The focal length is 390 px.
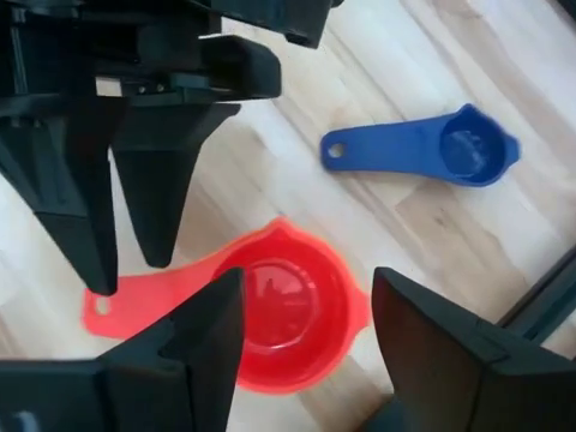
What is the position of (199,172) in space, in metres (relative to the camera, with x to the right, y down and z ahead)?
(-0.060, -0.030, 0.260)

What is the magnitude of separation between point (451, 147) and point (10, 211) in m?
0.30

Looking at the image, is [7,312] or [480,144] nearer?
[7,312]

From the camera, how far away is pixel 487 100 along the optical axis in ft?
1.00

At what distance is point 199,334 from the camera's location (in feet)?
0.22

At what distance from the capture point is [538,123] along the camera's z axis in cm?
31.0

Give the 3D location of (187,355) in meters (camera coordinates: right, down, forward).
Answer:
(-0.016, 0.022, 0.059)

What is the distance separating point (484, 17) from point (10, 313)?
40.4 cm

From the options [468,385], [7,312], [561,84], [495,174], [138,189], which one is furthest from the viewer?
[561,84]

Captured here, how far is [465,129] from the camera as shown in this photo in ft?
0.93

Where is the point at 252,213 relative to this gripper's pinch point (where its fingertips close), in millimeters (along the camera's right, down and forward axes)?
(-31, -21, 153)

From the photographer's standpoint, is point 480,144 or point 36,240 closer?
point 36,240

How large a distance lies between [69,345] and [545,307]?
1.023ft

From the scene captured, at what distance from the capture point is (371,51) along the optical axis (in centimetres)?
29.5

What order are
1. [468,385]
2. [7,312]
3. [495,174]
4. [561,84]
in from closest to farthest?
1. [468,385]
2. [7,312]
3. [495,174]
4. [561,84]

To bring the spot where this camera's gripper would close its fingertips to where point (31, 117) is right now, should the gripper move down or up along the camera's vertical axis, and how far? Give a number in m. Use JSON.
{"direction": "up", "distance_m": 0.045}

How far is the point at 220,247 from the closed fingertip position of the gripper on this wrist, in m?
0.15

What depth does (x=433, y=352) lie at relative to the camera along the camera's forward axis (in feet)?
0.24

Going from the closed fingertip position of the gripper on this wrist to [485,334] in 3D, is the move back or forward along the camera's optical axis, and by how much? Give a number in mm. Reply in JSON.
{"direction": "back", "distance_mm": 41}

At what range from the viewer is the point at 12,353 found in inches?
8.86

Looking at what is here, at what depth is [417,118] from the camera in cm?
29.3

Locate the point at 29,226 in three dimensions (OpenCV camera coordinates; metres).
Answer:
(-0.164, 0.006, 0.237)

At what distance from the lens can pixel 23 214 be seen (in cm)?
23.7

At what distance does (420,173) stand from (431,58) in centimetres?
10.2

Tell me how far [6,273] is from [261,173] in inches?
6.77

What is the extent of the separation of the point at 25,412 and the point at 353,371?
0.25 meters
